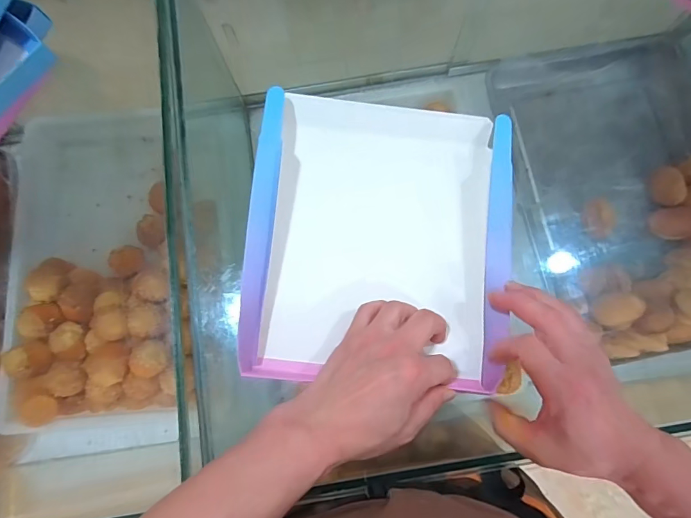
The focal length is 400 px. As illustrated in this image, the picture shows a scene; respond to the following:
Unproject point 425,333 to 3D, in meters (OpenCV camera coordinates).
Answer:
(0.066, 0.062, 0.327)

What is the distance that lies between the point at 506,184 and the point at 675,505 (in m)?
0.275

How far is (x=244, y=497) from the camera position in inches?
10.22

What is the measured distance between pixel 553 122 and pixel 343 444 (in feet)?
2.552

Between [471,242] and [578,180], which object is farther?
[578,180]

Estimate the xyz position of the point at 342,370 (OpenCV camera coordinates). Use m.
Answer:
(-0.002, 0.088, 0.311)

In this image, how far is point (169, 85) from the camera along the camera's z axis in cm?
45.0

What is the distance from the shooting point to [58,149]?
761 millimetres

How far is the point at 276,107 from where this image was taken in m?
0.381

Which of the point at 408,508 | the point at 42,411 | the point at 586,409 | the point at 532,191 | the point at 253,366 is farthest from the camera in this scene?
the point at 532,191

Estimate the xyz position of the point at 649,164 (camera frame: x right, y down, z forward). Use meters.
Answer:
(0.591, -0.184, 0.772)

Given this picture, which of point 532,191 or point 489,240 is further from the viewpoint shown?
point 532,191

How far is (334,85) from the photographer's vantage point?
2.606 feet

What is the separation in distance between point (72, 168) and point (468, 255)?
2.462ft

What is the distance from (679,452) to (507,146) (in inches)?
11.24

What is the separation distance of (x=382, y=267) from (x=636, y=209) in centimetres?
62.7

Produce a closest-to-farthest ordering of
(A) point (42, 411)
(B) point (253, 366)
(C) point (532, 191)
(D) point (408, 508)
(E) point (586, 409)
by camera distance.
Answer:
1. (D) point (408, 508)
2. (E) point (586, 409)
3. (B) point (253, 366)
4. (A) point (42, 411)
5. (C) point (532, 191)

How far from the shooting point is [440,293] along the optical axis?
39.5 centimetres

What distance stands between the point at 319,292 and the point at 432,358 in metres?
0.130

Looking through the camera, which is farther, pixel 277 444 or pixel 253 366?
pixel 253 366

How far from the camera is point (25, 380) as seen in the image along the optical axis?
631 mm

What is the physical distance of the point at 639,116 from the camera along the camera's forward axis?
783 millimetres

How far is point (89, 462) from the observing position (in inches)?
27.87
